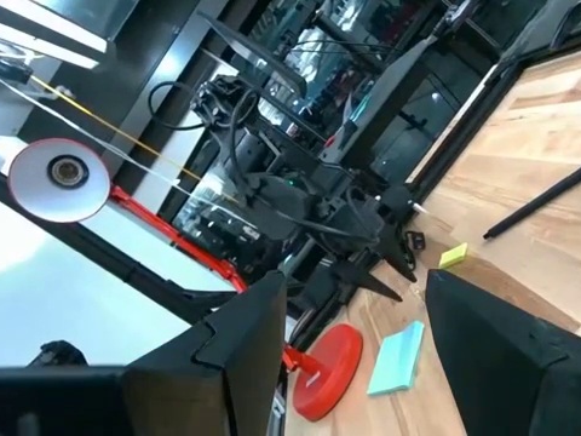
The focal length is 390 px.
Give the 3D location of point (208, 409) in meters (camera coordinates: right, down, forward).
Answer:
(-0.010, 0.025, 0.051)

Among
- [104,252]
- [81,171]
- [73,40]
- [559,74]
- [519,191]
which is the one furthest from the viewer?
[73,40]

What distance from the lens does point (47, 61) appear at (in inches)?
124.14

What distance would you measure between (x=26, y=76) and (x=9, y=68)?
0.355 feet

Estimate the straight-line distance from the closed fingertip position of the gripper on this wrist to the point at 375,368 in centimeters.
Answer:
41.9

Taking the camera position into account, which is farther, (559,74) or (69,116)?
(69,116)

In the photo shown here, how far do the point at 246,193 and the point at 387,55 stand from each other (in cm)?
337.8

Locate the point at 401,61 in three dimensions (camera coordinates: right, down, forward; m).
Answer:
(0.329, -0.464, 1.137)

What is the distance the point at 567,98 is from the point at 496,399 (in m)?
0.545

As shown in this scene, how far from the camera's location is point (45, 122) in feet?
11.211

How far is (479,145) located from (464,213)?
6.28 inches

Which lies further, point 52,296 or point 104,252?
point 52,296

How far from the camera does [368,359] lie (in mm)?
523

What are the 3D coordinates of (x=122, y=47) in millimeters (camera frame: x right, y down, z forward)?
(-1351, -1381, 3296)

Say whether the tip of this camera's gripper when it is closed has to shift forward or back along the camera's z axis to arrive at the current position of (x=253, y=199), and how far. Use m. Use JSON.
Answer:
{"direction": "forward", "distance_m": 0.361}

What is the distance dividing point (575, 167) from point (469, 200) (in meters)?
0.171

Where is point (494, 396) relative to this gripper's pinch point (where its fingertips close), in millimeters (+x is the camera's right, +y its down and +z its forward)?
(18, 15, -38)

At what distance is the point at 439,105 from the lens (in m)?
3.452

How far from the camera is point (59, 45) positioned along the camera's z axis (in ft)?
6.737

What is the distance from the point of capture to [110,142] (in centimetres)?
342.2

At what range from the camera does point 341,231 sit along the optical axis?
16.90 inches

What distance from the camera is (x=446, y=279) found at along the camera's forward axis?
95 millimetres

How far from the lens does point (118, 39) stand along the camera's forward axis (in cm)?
328.1

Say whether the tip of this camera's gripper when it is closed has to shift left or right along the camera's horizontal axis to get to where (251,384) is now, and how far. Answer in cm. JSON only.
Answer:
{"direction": "left", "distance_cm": 2.7}

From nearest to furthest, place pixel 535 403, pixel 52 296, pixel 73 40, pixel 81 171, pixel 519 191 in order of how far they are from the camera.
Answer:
pixel 535 403, pixel 519 191, pixel 81 171, pixel 73 40, pixel 52 296

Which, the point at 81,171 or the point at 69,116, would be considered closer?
the point at 81,171

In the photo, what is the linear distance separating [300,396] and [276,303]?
55.2 cm
